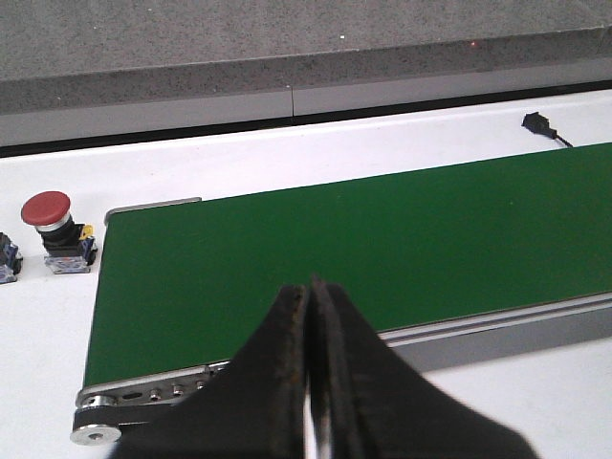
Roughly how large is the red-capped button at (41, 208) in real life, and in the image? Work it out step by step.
Real size ≈ 3.7 cm
Opposite edges: (22, 208), (69, 208)
Size in the image = 69 - 22 = 47 px
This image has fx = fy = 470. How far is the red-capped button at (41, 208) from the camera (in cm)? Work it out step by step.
Distance from the camera = focal length · real size / size in the image = 470 · 3.7 / 47 = 37.0 cm
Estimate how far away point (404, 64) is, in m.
0.549
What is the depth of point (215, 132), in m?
0.585
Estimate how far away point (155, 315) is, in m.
0.326
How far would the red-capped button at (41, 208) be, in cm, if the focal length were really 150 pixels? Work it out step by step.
Distance from the camera = focal length · real size / size in the image = 150 · 3.7 / 47 = 11.8 cm
